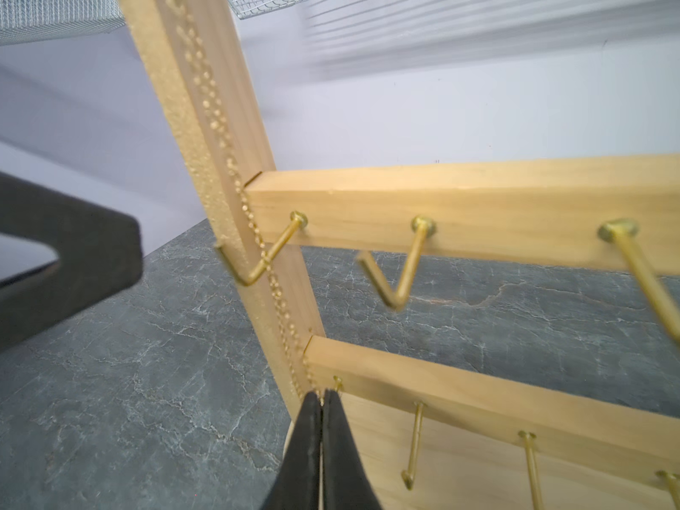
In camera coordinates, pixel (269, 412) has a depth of 22.8 cm.
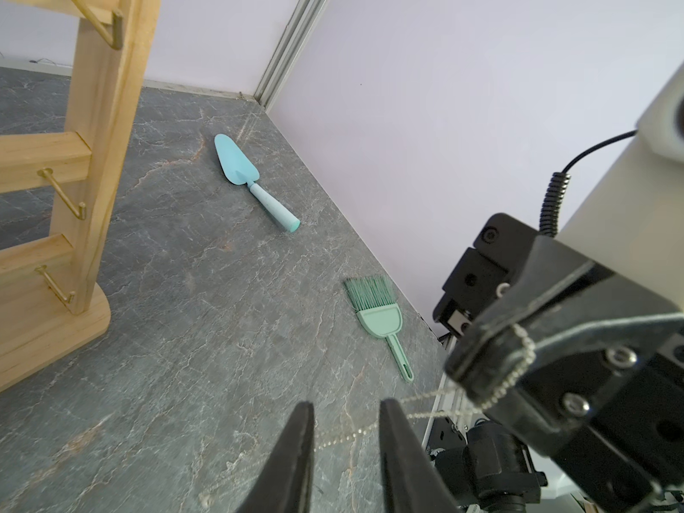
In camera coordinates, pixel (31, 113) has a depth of 33.6 cm.
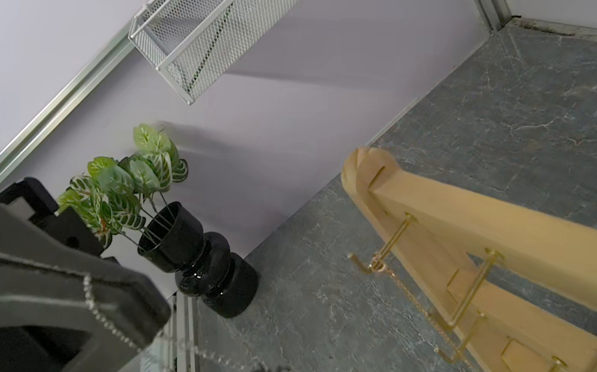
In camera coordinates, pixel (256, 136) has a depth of 68.4 cm.
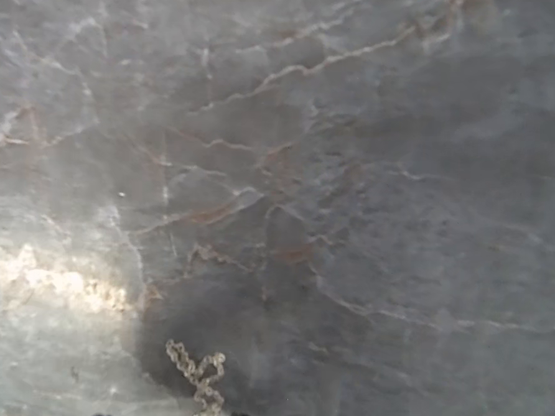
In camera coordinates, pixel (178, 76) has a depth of 9.3 cm.
